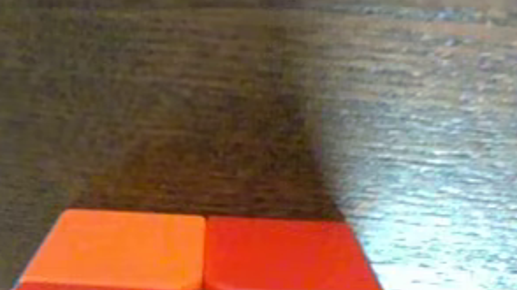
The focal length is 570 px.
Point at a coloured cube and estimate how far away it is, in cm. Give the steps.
Position in the image: (298, 259)
Opposite edges: (206, 257), (366, 259)
Size in pixels = √((366 − 206)² + (259 − 257)²) = 160 px
Real size ≈ 2.4 cm
Depth = focal length × real size ÷ size in pixels = 570 × 2.4 ÷ 160 = 8.6 cm
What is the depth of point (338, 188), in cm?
9.7
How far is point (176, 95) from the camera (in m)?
0.092
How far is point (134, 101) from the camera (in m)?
0.093
